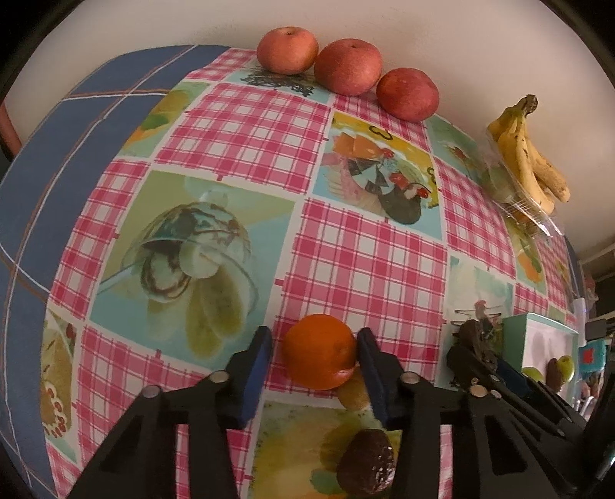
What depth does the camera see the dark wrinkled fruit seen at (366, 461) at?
About 9.5 centimeters.
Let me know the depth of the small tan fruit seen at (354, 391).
About 11.2 centimeters.
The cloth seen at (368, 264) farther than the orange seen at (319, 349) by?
About 5.2 centimeters.
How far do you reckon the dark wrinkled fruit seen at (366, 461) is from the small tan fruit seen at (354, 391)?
About 4.4 centimeters.
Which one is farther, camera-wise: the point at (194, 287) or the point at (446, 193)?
The point at (446, 193).
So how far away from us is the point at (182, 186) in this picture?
About 13.8 centimeters.
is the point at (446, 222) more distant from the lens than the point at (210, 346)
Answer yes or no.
Yes.
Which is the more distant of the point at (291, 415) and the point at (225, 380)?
The point at (291, 415).
